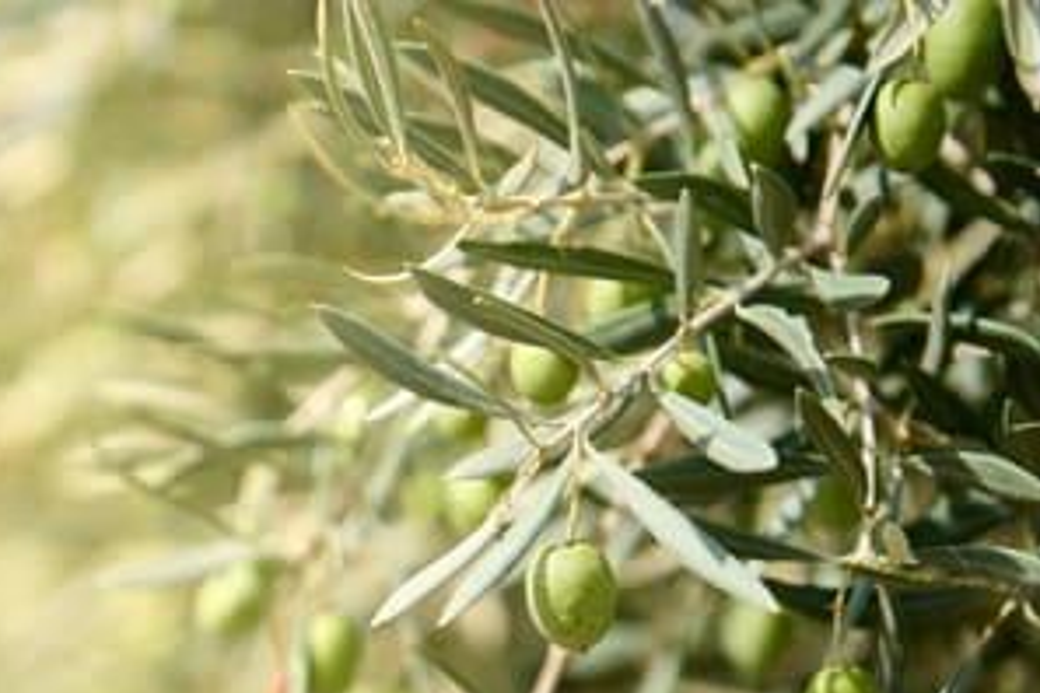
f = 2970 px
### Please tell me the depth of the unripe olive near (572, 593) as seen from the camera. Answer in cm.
That's 60.0 centimeters.

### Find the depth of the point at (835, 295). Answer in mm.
I'd estimate 636 millimeters.

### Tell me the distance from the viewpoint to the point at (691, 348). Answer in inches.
The depth is 26.0 inches.

